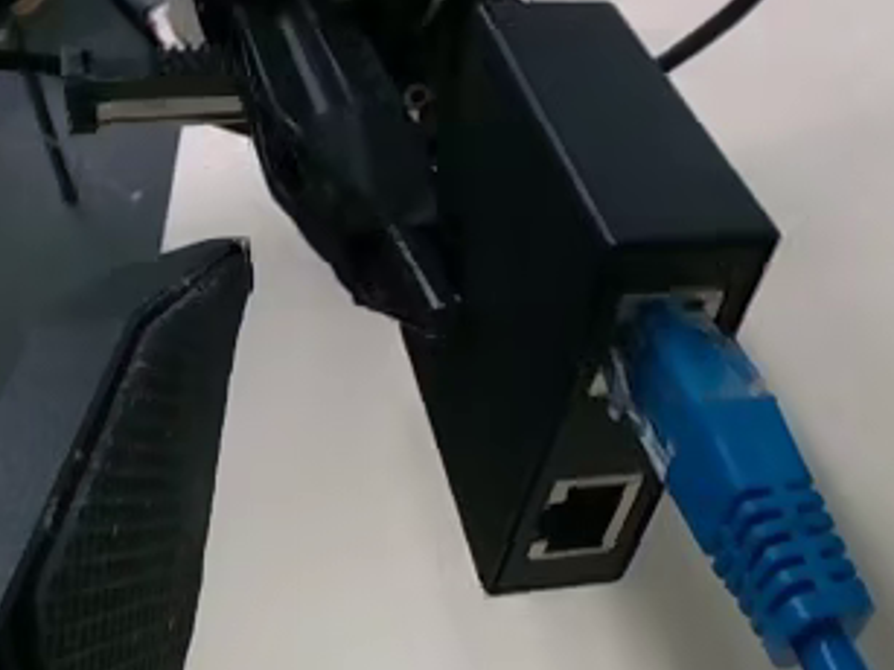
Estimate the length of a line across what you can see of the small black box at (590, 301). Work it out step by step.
Real span ≈ 7.0 cm
Edges: (557, 583), (624, 22)
Span in pixels = √((624 − 557)² + (583 − 22)²) = 565 px
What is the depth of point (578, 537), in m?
0.14
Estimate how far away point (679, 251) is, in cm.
11.2
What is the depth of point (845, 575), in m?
0.08
